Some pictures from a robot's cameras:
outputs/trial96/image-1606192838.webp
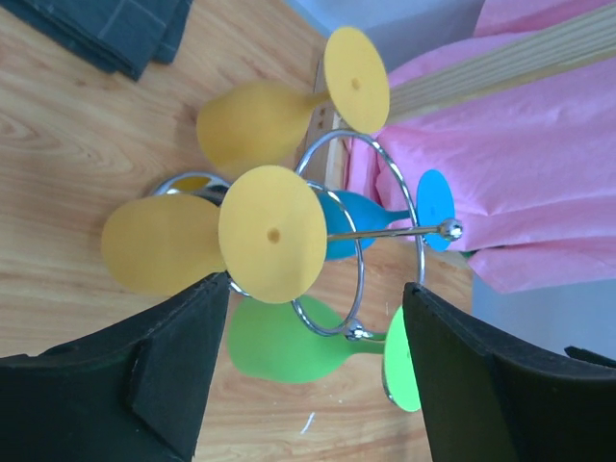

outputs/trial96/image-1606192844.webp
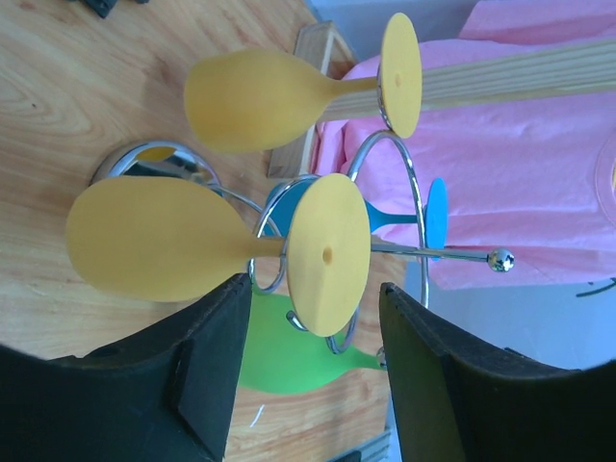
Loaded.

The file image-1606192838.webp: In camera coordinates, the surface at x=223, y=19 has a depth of 0.478 m.
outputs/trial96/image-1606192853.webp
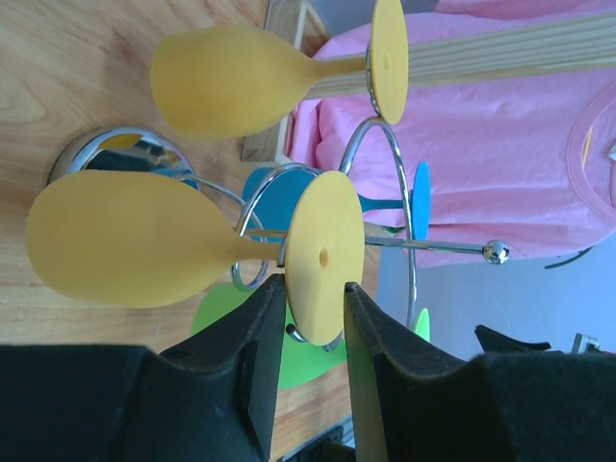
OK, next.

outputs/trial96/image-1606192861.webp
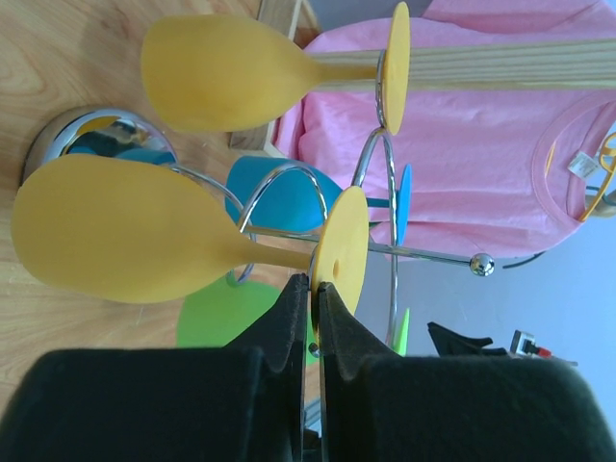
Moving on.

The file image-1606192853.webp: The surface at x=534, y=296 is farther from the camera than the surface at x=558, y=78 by 0.396 m.
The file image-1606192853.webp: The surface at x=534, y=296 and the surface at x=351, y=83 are 0.743 m apart.
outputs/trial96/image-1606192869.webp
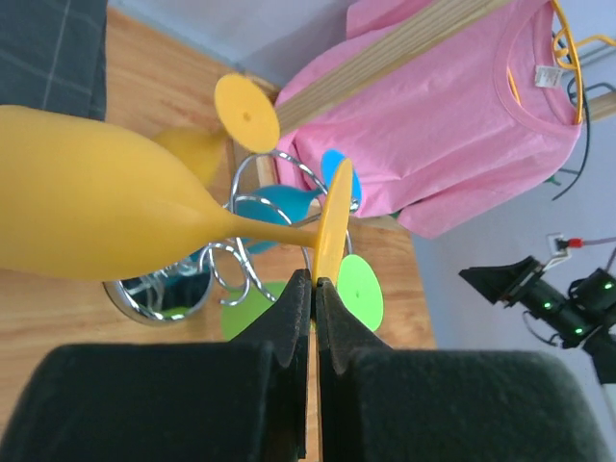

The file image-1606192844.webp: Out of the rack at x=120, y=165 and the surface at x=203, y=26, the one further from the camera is the surface at x=203, y=26.
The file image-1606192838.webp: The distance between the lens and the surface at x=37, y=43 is 0.334 m.
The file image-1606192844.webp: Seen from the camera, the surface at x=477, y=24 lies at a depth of 0.526 m.
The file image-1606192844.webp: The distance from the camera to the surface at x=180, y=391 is 0.074 m.
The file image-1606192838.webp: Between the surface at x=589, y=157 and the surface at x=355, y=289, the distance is 0.387 m.
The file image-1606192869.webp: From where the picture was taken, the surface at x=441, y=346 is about 1.085 m away.
